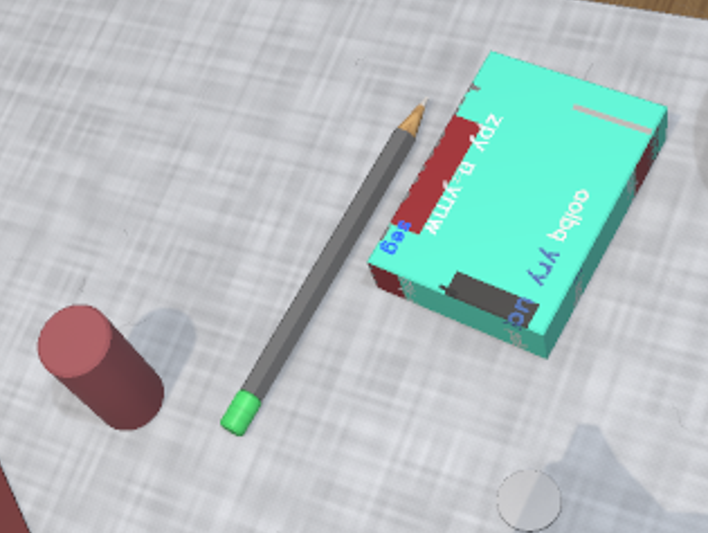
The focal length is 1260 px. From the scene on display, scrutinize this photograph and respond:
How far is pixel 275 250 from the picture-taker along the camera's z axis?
0.477 m

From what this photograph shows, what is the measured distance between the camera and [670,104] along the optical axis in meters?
0.472

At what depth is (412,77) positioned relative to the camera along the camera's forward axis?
1.639ft

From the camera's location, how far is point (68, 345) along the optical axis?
411 mm

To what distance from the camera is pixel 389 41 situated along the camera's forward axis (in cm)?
50.9

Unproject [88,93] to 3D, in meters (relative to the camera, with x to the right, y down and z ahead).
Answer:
(-0.111, -0.073, 0.529)

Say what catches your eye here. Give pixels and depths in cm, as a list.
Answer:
- pencil [322,275]: 45.8 cm
- cylinder [100,367]: 40.9 cm
- coin [529,500]: 41.5 cm
- box [520,201]: 44.1 cm

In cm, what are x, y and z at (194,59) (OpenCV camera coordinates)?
(-6.6, -8.5, 52.5)

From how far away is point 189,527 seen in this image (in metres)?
0.435

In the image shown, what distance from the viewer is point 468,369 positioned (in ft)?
1.448

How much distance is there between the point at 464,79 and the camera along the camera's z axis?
19.46 inches
